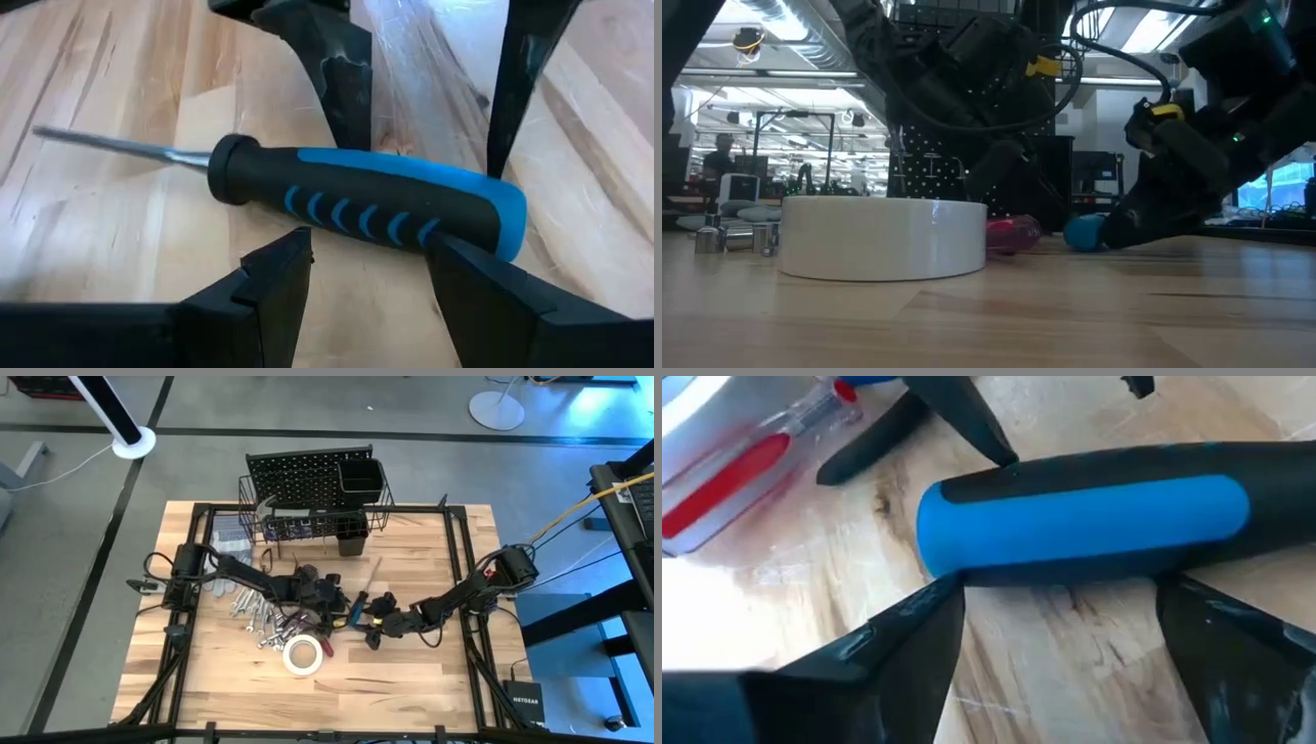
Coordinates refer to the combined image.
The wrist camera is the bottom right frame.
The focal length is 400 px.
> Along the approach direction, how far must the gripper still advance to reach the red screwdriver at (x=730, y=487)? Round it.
2 inches in the pointing direction.
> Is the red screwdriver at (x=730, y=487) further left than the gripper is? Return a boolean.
True
